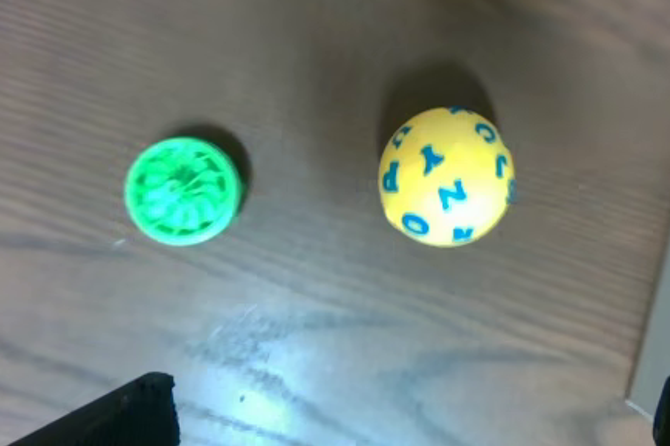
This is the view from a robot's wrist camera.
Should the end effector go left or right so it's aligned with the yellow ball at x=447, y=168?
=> Right for the yellow ball at x=447, y=168.
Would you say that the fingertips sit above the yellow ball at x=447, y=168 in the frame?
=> No.
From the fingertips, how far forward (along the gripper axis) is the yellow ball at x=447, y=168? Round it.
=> Close to 0.13 m.
